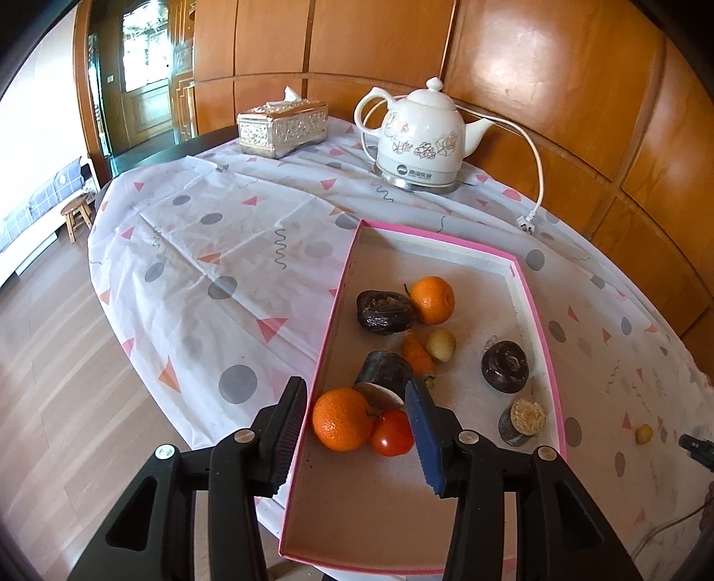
Depth-wise, which is further back, the pink-rimmed box near (530, 310) or the point at (525, 423)?
Looks like the pink-rimmed box near (530, 310).
I want to know how far the red tomato near (392, 433) is from the camera.
150 millimetres, roughly.
What's farther from the viewpoint: the silver tissue box near (282, 129) or the small carrot near (419, 354)?
The silver tissue box is the more distant one.
What's the camera's distance to the pale round fruit near (441, 345)?
Looks like 197 millimetres.
How much extra distance from the camera does the point at (267, 112) have compared with the point at (280, 271)?
It's 138 millimetres deeper.
Distance from camera to the white electric kettle near (419, 143): does it exceed 900 millimetres?
no
i need the depth for the point at (189, 239)
The camera is 284 millimetres from the point at (189, 239).
